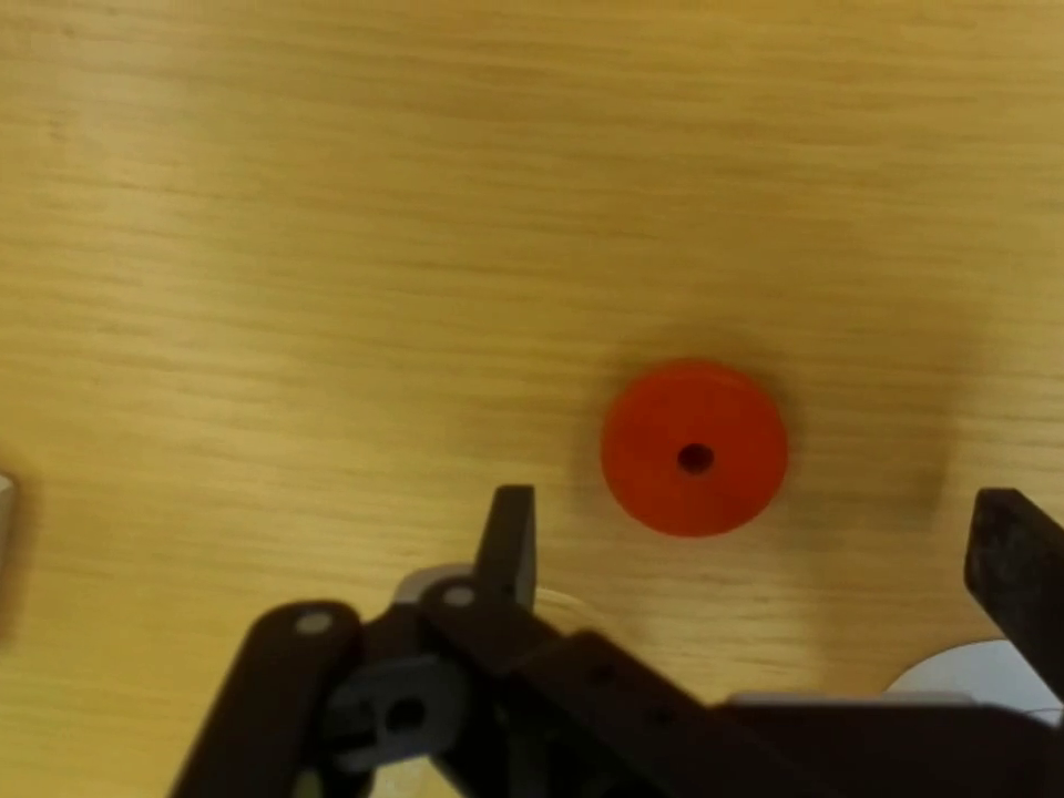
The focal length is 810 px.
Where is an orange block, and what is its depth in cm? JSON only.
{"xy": [694, 420], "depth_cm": 15.8}
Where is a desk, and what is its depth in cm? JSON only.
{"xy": [277, 223], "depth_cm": 15.7}
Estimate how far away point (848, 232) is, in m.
0.152
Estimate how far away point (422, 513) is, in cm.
18.1
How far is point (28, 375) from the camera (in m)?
0.172
